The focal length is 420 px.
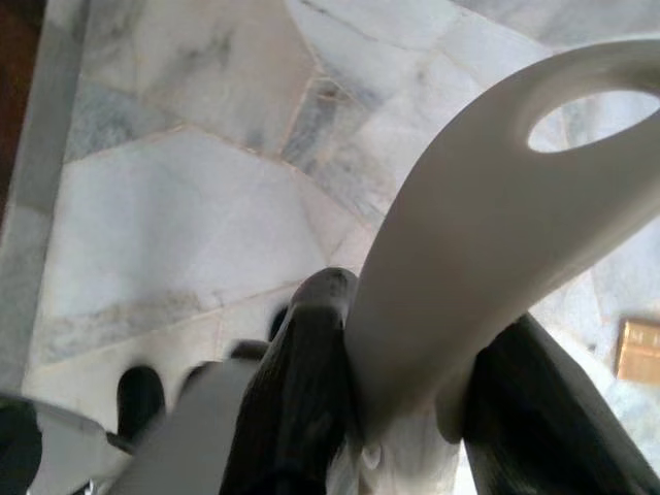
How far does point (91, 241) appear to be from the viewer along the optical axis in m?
0.689

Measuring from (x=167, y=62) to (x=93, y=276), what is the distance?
386 millimetres

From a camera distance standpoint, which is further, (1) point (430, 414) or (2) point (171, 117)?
(2) point (171, 117)

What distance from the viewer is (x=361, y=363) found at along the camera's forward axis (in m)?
0.065

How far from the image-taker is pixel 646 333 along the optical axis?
65.6 centimetres

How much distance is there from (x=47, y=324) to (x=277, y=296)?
37.7cm

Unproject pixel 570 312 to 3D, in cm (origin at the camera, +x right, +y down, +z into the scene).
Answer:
(39.4, 11.3, 67.2)

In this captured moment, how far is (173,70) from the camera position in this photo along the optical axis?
2.356 ft

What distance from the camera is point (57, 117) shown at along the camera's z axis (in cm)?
67.7

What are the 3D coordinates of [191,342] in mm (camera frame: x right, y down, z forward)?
(-218, 159, 663)

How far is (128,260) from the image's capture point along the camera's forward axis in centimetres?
68.2

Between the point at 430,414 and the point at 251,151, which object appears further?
the point at 251,151

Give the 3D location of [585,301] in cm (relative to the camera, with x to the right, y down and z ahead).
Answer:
(41.9, 9.5, 67.4)

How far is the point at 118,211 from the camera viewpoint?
2.275 feet

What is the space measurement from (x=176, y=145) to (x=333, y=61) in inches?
11.93

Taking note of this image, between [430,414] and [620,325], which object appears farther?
[620,325]

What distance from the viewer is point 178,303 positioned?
671 mm

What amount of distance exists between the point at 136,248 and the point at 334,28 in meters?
0.502

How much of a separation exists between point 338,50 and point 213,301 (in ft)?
1.553

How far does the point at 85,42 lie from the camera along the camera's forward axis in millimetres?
720

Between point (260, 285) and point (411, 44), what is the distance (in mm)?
484
